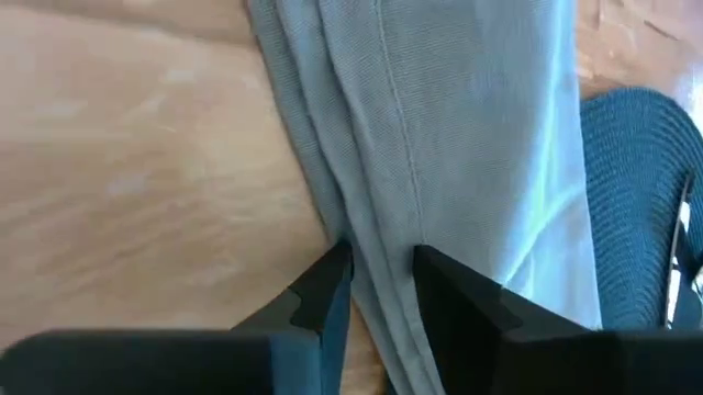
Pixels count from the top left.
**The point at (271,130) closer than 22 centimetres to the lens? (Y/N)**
Y.

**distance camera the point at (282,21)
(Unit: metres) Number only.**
0.096

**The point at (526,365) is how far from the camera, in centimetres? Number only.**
5.1

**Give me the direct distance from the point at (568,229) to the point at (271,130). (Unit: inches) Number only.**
5.5

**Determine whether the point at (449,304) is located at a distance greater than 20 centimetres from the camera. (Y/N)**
N.

